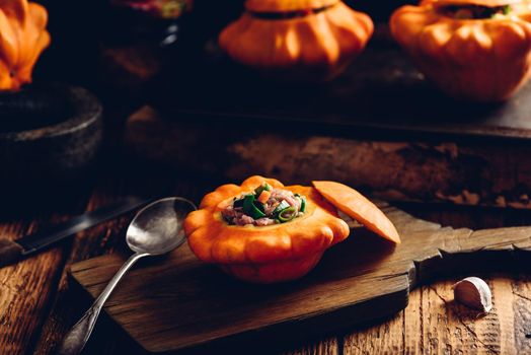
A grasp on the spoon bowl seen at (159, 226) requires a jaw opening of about 4.0 cm.
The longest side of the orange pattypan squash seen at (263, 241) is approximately 11.2 cm.
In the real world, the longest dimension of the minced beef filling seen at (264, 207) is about 6.1 cm.
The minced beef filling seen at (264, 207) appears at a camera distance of 78.2 cm.
